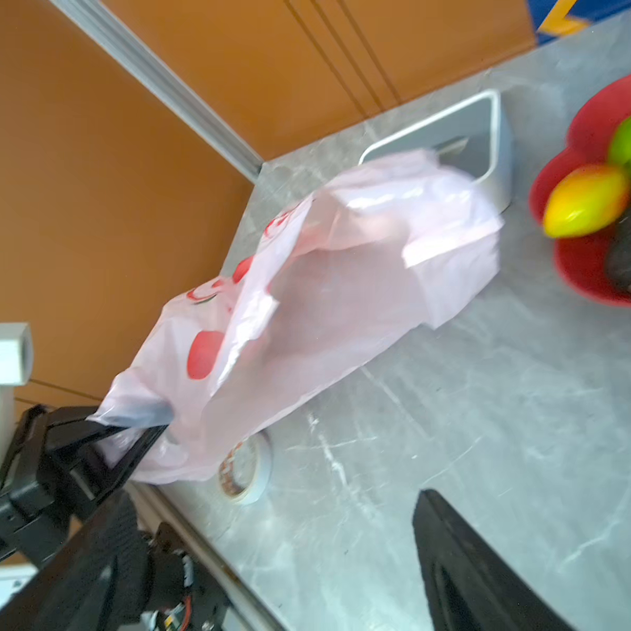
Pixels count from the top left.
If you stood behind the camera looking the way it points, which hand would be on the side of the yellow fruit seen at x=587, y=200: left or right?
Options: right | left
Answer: right
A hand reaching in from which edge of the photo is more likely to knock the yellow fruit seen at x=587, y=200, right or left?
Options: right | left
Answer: right
